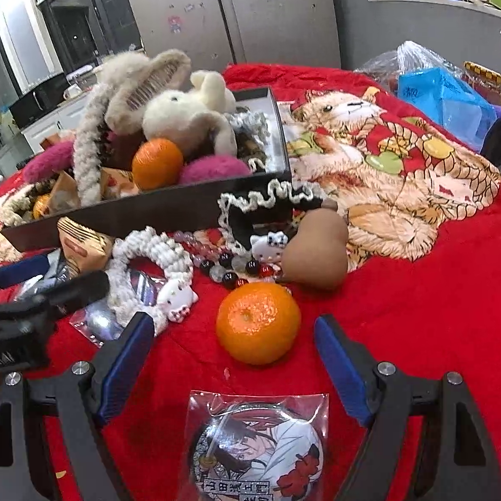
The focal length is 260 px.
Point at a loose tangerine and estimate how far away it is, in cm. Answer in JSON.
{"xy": [258, 322], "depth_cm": 10.1}
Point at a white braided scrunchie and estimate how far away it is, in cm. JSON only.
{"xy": [150, 265], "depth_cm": 16.7}
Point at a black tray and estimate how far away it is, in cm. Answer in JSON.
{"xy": [162, 206], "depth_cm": 16.9}
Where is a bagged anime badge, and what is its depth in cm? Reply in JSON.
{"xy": [257, 451], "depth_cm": 8.1}
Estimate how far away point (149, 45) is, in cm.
87.9
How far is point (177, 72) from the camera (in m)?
0.213
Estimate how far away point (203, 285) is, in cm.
15.3
